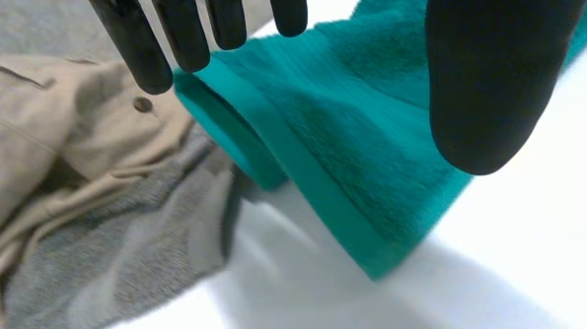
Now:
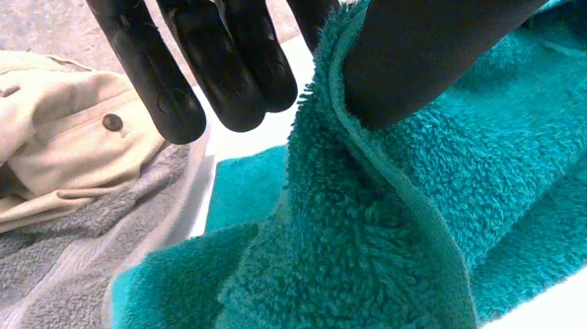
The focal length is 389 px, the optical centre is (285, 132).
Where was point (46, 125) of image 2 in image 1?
[87, 112]
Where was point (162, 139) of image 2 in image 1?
[190, 115]
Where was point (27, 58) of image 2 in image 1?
[48, 59]
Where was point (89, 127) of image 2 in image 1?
[123, 111]
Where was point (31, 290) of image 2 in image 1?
[109, 264]
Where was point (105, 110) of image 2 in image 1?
[132, 95]
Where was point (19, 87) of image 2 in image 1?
[54, 80]
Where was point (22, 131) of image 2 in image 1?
[68, 119]
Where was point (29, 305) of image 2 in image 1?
[117, 270]
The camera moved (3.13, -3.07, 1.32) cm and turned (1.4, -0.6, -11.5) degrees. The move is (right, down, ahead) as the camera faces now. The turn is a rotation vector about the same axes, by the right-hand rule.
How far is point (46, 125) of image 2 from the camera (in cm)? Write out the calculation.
Same point in image 1: (87, 112)
Lens distortion: small
Without the rotation = (87, 112) rotated by (-1.4, 0.6, 11.5) degrees = (99, 83)
Disparity in x = 99 − 46 = 53 px
Pixels from centre = 99 − 285 = -186 px
Depth = (focal length × move right − pixels from centre × move ahead) ÷ disparity = (389 × 3.13 − (-186) × 1.32) ÷ 53 = (1217.57 − (-245.52)) ÷ 53 = 1463.09 ÷ 53 = 27.6 cm
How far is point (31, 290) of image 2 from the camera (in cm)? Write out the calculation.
Same point in image 1: (109, 264)
Lens distortion: small
Without the rotation = (109, 264) rotated by (-1.4, 0.6, 11.5) degrees = (89, 236)
Disparity in x = 89 − 31 = 58 px
Pixels from centre = 89 − 285 = -196 px
Depth = (focal length × move right − pixels from centre × move ahead) ÷ disparity = (389 × 3.13 − (-196) × 1.32) ÷ 58 = (1217.57 − (-258.72)) ÷ 58 = 1476.29 ÷ 58 = 25.5 cm
